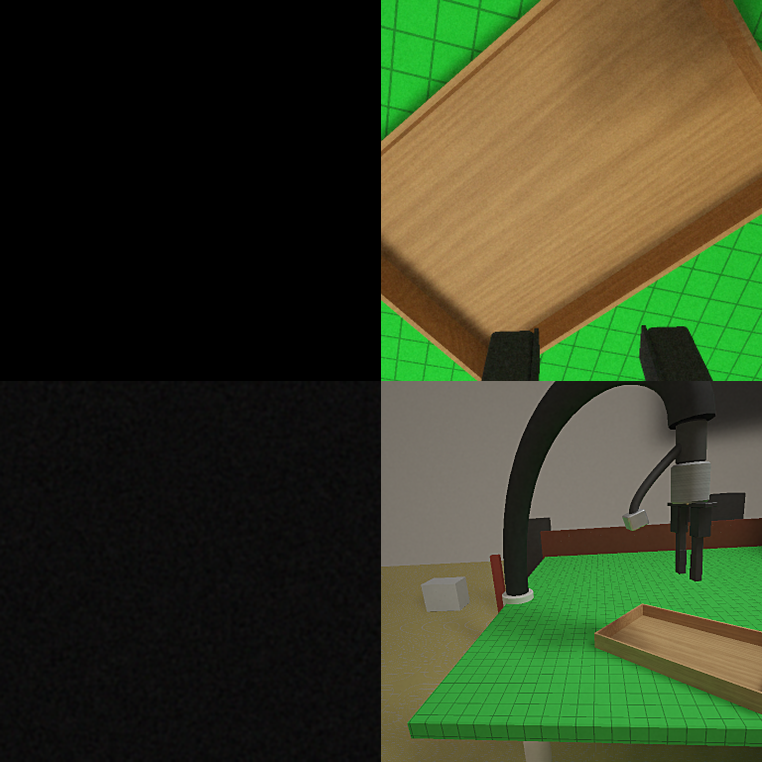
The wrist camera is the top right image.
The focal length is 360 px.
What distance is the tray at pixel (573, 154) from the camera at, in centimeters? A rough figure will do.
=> 23
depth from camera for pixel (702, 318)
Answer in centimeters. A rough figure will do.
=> 29
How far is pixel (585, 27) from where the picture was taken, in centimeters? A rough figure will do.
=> 20
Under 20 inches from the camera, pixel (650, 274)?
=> Yep.
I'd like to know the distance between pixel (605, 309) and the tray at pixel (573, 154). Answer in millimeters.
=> 108
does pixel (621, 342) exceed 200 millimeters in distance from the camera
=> Yep.
